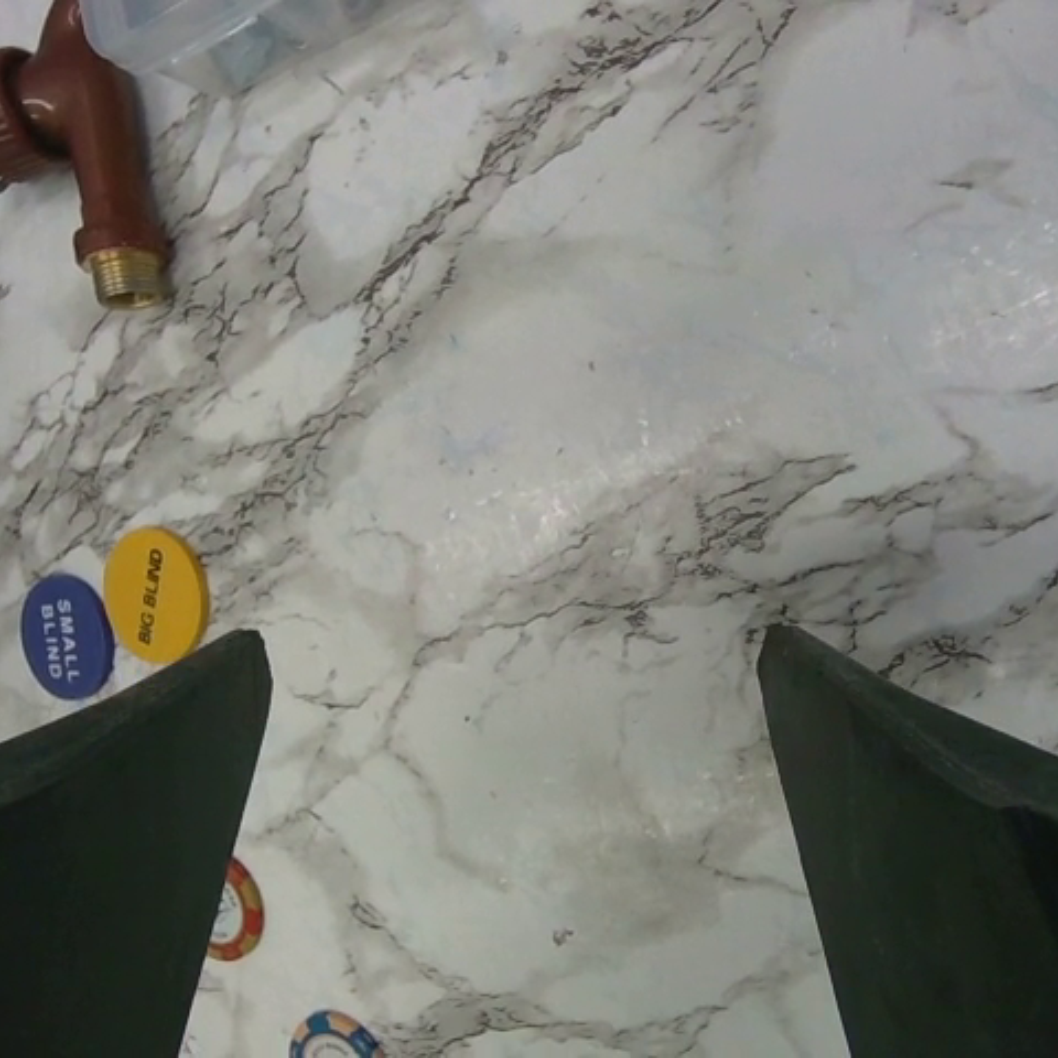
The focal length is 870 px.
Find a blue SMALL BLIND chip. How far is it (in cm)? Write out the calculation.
Pixel: (69, 649)
Edges: (68, 576), (68, 699)
Size in the image = 699 - 576 = 123 px
True size ≈ 4.7 cm
Distance from the camera = focal length * true size / size in the image = 870 * 4.7 / 123 = 33.2 cm
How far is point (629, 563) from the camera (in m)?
0.229
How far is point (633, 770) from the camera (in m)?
0.233
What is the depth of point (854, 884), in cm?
10.4
